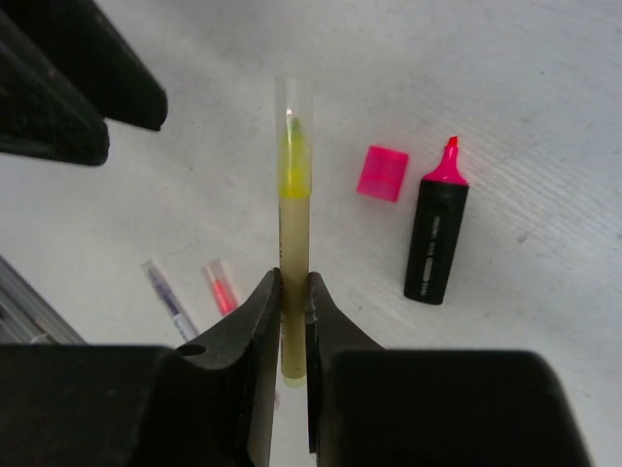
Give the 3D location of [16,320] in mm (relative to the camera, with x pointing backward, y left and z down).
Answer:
(-395, 310, 85)

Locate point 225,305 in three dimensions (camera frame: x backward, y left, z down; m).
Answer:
(-0.291, 0.065, 0.050)

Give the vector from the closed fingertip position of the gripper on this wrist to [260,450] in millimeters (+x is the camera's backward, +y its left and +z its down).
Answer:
(61, 5, 33)

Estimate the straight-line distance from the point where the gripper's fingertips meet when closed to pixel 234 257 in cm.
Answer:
14.9

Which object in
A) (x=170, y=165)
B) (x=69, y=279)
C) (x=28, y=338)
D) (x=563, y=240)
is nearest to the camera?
(x=563, y=240)

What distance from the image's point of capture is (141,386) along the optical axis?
0.034 metres

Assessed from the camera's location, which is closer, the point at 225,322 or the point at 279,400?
the point at 225,322

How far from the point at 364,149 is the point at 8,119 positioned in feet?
0.620

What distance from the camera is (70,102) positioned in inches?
3.83

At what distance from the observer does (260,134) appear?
0.895 feet

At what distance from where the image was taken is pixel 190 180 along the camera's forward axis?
0.299 metres

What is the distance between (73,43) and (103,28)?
0.039 feet

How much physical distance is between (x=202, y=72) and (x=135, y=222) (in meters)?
0.135

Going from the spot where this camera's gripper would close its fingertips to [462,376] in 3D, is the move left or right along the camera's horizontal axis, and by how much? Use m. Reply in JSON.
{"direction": "right", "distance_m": 0.020}

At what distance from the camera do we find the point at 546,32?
20.5 cm

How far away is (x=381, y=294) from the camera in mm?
250

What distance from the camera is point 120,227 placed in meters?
0.329

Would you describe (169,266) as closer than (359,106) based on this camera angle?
No

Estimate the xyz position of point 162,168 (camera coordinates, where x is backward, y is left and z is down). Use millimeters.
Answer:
(-307, 120, -57)

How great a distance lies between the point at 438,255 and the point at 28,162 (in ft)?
1.272

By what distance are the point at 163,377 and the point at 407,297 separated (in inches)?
8.26

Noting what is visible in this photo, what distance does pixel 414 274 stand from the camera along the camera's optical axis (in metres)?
0.229

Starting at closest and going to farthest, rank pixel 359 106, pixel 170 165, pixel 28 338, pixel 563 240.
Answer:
pixel 563 240 → pixel 359 106 → pixel 170 165 → pixel 28 338

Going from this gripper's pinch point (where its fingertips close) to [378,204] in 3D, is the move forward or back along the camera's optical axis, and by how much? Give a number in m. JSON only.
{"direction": "forward", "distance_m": 0.097}

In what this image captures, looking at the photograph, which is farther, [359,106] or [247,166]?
[247,166]

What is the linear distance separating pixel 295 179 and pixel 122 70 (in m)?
0.069

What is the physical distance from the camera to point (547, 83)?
20.7cm
